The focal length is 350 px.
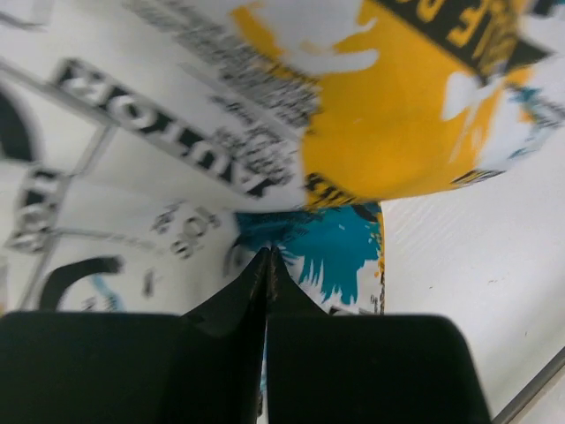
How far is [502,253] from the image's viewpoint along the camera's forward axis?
253mm

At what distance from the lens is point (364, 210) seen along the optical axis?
0.167 metres

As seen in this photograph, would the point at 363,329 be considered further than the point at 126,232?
No

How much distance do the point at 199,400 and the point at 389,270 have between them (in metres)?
0.196

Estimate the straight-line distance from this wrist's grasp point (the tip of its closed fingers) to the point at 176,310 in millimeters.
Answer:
50

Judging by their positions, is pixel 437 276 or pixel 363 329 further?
pixel 437 276

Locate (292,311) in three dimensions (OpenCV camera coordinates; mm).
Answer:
(2, 23, 82)

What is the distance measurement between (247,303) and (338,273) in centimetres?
8.3

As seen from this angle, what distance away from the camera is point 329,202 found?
0.506 ft

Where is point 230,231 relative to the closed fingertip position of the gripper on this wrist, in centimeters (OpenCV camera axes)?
(-1.8, -0.9, 1.1)

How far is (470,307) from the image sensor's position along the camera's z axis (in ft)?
0.842

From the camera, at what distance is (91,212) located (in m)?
0.147

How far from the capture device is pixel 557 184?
25.3 centimetres

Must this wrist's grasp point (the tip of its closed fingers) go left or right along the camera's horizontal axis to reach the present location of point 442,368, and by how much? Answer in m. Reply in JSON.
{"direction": "right", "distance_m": 0.021}

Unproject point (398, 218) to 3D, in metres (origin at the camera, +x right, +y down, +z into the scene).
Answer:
(0.072, 0.002, 0.215)

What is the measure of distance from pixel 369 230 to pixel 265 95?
0.078 m

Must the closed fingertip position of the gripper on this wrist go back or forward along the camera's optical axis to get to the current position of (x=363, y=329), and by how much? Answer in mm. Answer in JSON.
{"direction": "back", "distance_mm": 116}

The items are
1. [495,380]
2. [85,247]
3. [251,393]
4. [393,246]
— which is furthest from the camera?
[495,380]

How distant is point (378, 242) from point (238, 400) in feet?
0.385

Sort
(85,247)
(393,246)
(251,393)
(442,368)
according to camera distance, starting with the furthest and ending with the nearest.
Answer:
(393,246) → (85,247) → (251,393) → (442,368)

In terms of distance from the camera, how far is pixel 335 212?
0.165 metres

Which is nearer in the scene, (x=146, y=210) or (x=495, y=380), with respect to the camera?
(x=146, y=210)

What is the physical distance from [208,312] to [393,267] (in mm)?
167

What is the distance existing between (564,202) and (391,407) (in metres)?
0.311

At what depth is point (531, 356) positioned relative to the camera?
295 mm

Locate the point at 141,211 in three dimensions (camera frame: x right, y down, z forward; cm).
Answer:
(-6.2, -0.2, 15.3)

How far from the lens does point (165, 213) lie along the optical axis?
0.155m
